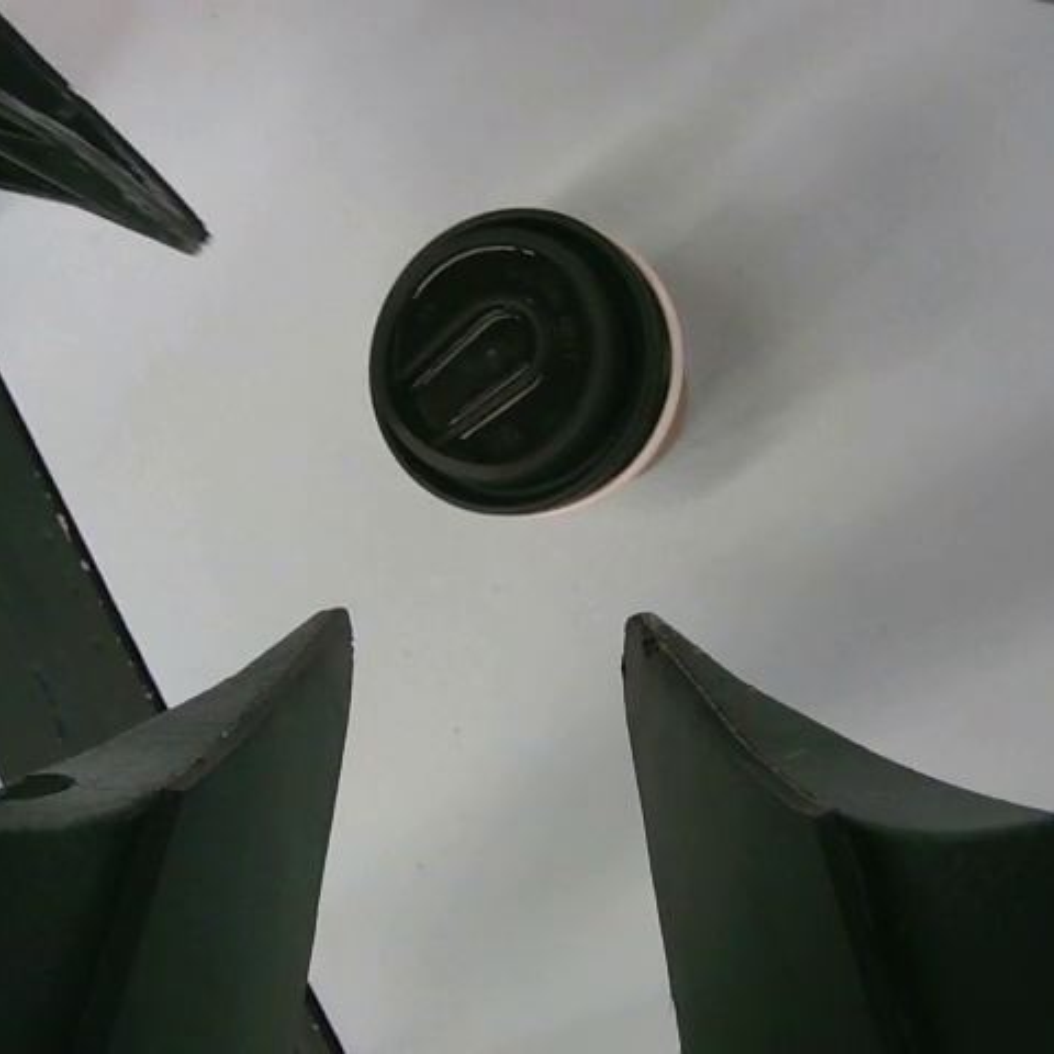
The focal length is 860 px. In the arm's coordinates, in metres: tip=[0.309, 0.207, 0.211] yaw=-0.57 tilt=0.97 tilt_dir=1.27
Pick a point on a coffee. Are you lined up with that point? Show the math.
Coffee: pixel (528, 361)
Going straight down, the gripper lands at: (680, 591)
Error right in the image ~ -0.022 m
Error up in the image ~ 0.068 m
Image right, in the arm's axes = (cos(yaw), sin(yaw)) = (cos(-0.57), sin(-0.57)) = (0.842, -0.540)
Image up, in the arm's axes = (-sin(yaw), cos(yaw)) = (0.540, 0.842)
Move = error right * image right + error up * image up = -0.022 * (0.842, -0.540) + 0.068 * (0.540, 0.842) = (0.018, 0.069) m
Goal = tip + move = (0.309, 0.207) + (0.018, 0.069) = (0.327, 0.276) m
Length of the move = sqrt(0.018**2 + 0.069**2) = 0.071 m
Lined up (within 0.02 m)? 0.071 >= 0.02, so no
